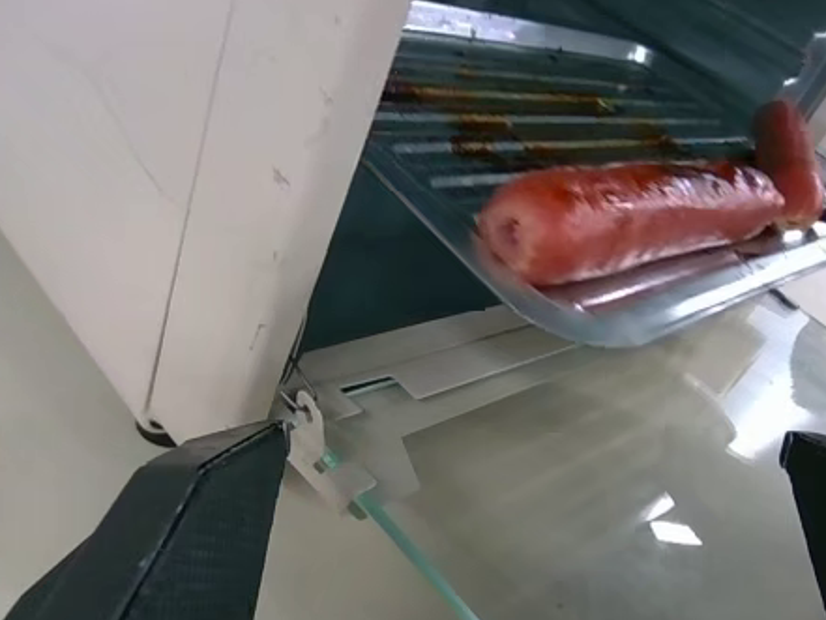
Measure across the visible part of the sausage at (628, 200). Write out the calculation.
Actual span: about 2.1 cm
Edge pixels: (623, 166), (639, 262)
Span in pixels = sqrt((639 - 623)^2 + (262 - 166)^2) = 97 px
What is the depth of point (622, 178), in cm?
15.2
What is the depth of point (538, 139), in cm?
21.3
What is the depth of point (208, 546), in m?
0.074
